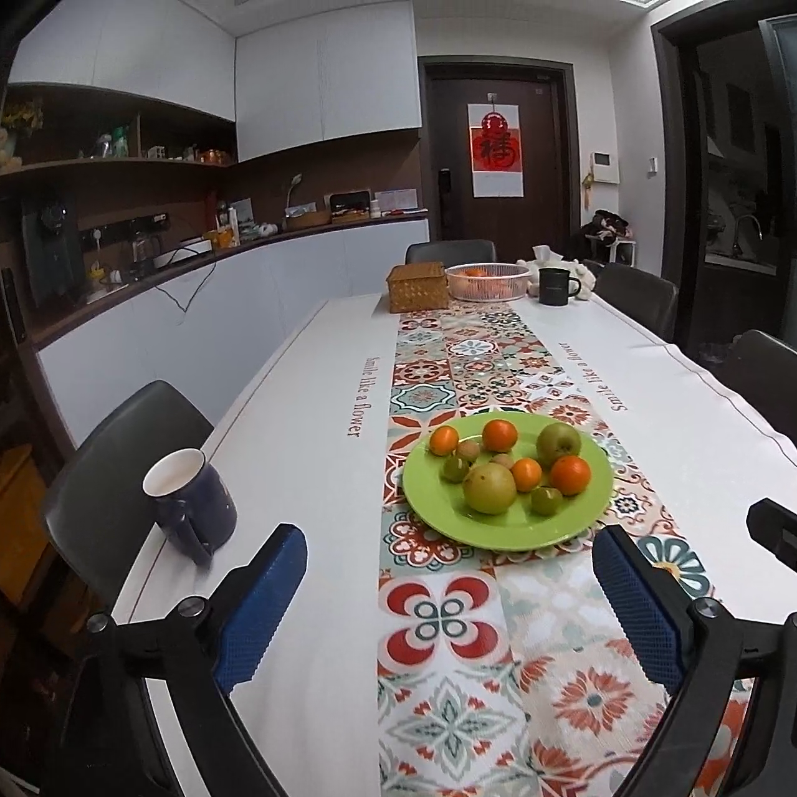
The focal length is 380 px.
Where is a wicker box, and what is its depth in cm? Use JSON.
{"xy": [414, 285], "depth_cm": 96.8}
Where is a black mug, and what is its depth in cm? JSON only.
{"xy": [555, 280], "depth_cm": 96.5}
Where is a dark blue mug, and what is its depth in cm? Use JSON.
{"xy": [195, 510], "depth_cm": 30.4}
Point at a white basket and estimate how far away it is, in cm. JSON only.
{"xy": [503, 282], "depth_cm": 102.0}
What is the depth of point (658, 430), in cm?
47.1
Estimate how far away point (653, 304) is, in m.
0.844
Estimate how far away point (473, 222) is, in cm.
227.5
